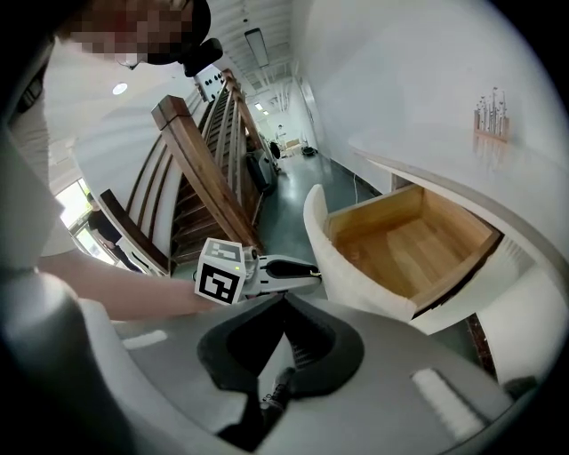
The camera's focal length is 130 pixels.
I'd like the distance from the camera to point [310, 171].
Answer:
roughly 2.51 metres
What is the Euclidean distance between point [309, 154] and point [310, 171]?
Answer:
roughly 1.62 metres
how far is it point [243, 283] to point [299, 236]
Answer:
roughly 1.12 metres
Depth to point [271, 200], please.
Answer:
roughly 2.10 metres
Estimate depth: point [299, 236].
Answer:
roughly 1.26 metres
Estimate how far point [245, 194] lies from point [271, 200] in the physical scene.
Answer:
roughly 0.63 metres
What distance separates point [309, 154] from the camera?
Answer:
roughly 3.69 metres
